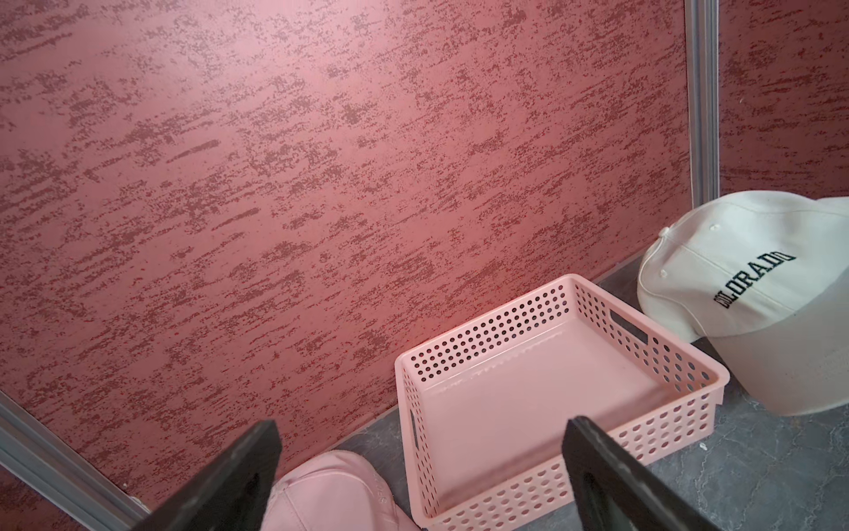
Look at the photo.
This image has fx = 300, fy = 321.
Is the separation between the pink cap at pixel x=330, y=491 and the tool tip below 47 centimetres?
yes
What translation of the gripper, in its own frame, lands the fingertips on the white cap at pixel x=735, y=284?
31.1 centimetres to the right, 6.2 centimetres down and 19.1 centimetres forward
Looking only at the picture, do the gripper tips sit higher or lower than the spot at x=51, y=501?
higher
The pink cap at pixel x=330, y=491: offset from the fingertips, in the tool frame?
10.3 centimetres to the left, 28.3 centimetres down and 13.1 centimetres forward
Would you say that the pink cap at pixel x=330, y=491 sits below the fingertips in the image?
yes
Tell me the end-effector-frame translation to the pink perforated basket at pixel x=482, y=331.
10.7 centimetres to the right, 24.4 centimetres down and 35.1 centimetres forward
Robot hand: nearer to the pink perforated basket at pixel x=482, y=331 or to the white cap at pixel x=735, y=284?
white cap
